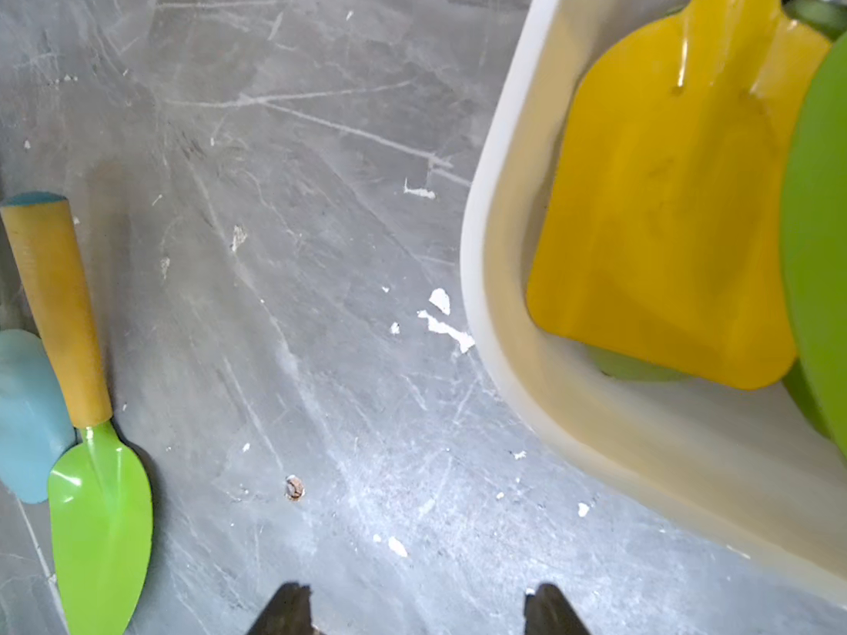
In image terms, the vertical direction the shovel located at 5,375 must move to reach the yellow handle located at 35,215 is up.
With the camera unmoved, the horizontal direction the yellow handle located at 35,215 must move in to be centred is right.
